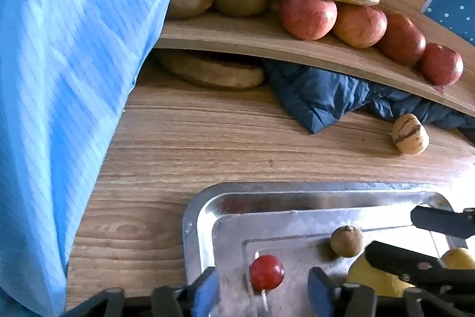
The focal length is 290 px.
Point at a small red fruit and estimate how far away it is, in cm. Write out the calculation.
Pixel: (267, 272)
Edges: (264, 255), (269, 290)
Size in the image = sqrt((269 - 264)**2 + (290 - 255)**2) = 35 px
True size ~ 2.5 cm
Distance from the camera = focal length * true size / size in the image = 290 * 2.5 / 35 = 20.7 cm
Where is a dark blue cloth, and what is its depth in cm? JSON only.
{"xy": [330, 94], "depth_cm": 29.1}
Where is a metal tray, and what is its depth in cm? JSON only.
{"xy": [199, 229], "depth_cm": 19.5}
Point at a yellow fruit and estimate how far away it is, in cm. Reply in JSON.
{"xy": [372, 277], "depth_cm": 18.1}
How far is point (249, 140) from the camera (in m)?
0.268
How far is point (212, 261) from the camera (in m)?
0.199
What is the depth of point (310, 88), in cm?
28.3
